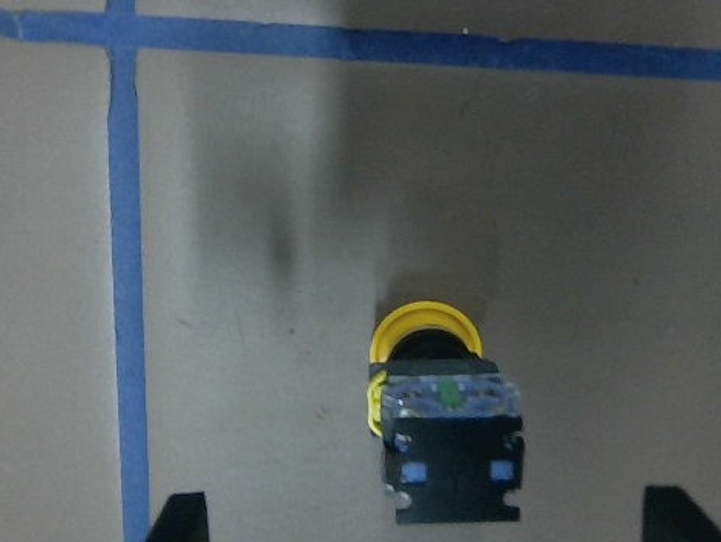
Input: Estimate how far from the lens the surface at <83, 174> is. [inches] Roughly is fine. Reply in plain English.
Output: The depth is 9 in.
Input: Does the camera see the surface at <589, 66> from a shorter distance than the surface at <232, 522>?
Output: Yes
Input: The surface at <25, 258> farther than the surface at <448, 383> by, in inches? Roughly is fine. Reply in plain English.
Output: Estimated 2 in.
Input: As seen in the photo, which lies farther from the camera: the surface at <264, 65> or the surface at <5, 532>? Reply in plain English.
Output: The surface at <5, 532> lies farther out.
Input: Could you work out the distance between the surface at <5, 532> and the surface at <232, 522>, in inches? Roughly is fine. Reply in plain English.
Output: 3 in or so.
